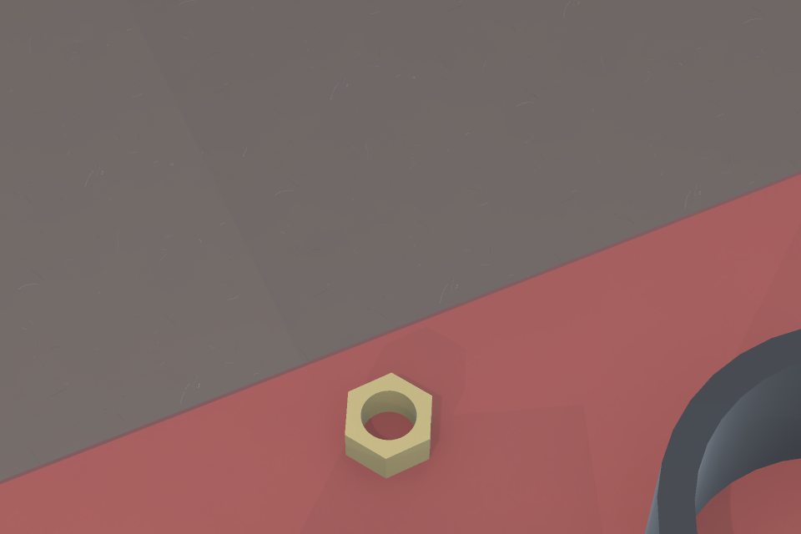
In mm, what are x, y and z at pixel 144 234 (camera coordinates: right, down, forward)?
(-194, -25, 1556)

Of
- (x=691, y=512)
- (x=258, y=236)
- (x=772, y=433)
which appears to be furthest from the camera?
(x=258, y=236)

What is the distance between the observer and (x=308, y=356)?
4.917 feet

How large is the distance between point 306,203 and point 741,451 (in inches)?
44.49

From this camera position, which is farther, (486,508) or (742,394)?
(486,508)

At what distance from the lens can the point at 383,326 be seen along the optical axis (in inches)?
59.54

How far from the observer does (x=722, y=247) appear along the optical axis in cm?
50.1

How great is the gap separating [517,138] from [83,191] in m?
0.339

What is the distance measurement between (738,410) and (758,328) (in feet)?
0.205

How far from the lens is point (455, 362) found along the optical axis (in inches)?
19.06

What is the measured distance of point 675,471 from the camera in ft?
1.363

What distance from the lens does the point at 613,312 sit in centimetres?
49.2

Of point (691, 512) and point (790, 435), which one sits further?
point (790, 435)

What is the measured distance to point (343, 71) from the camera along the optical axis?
1639 mm

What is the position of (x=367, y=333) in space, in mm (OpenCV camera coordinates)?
(-24, 49, 1509)

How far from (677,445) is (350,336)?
1.093m

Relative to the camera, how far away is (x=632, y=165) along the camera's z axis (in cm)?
159.0
